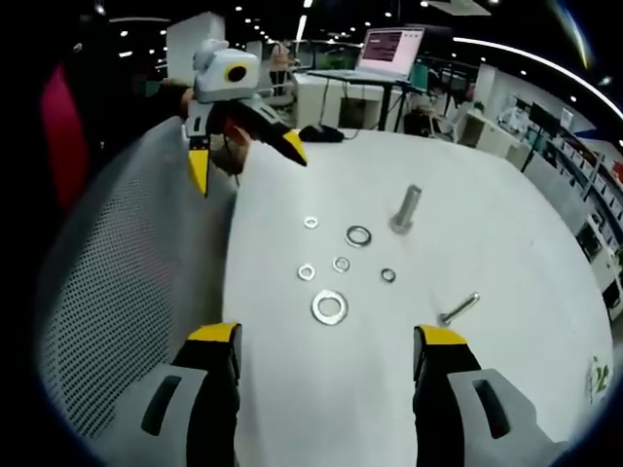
Q: what depth is the surface at (255, 392) at
A) 13.4 centimetres
B) 7.0 centimetres
A: A) 13.4 centimetres
Q: Now determine: the surface at (341, 236) or the surface at (229, 198), which is farther from the camera?
A) the surface at (229, 198)
B) the surface at (341, 236)
A: A) the surface at (229, 198)
Q: What's the z-distance of the surface at (188, 246) from the camera?
A) 19.9 centimetres
B) 9.5 centimetres
A: A) 19.9 centimetres
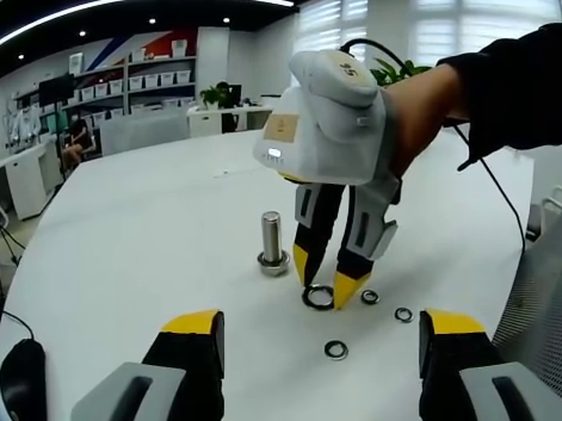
Q: what depth is the surface at (390, 32) at
A) 106.4 centimetres
B) 224.8 centimetres
C) 73.2 centimetres
D) 154.6 centimetres
A: B) 224.8 centimetres
Q: Now determine: the surface at (149, 99) or the surface at (463, 175), which is farther from the camera?
A) the surface at (463, 175)
B) the surface at (149, 99)
A: B) the surface at (149, 99)
Q: What's the z-distance of the surface at (249, 403) from the camera?
A) 13.9 centimetres
B) 27.5 centimetres
A: A) 13.9 centimetres
